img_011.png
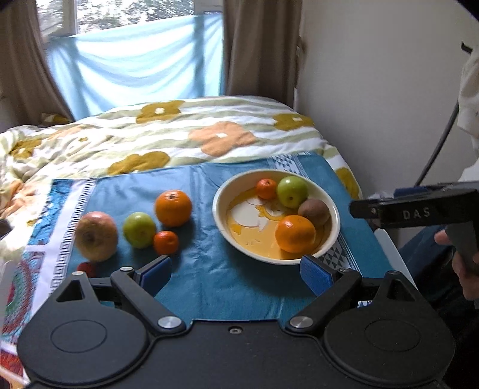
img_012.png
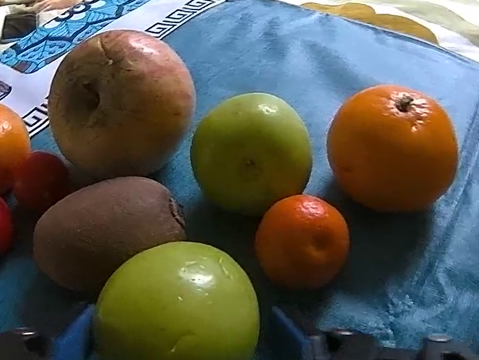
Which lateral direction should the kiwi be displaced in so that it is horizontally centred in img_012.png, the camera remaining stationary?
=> right
